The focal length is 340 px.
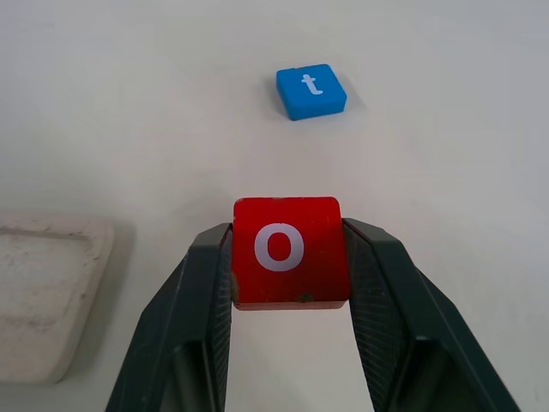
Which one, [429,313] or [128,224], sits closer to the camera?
[429,313]

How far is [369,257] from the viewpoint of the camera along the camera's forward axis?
7.5 cm

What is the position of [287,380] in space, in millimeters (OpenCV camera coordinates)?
(5, 52, 100)

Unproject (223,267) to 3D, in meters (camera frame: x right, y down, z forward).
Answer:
(-0.011, 0.014, 0.078)

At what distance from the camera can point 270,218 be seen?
10.1 centimetres

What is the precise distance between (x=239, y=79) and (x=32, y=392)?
17.2 cm

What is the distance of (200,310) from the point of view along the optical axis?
0.062 m

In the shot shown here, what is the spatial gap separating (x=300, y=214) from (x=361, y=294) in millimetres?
30

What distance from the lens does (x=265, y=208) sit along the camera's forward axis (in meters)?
0.102

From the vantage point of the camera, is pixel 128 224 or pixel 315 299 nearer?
pixel 315 299

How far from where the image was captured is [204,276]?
0.223 feet

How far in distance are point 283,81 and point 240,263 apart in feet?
0.403

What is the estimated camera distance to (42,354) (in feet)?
0.377

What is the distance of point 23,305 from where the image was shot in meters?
0.124

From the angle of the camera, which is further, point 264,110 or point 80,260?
point 264,110

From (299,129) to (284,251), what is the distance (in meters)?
0.097

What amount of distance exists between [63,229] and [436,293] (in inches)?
5.56

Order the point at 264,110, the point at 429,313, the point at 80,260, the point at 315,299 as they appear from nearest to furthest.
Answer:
the point at 429,313 < the point at 315,299 < the point at 80,260 < the point at 264,110

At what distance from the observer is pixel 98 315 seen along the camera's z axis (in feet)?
0.405

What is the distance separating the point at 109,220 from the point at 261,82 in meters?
0.113

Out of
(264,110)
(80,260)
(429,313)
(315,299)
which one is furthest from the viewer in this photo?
(264,110)

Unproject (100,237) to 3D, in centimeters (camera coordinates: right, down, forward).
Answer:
(-7.0, 1.3, 13.9)

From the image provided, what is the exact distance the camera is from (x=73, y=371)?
0.372 ft
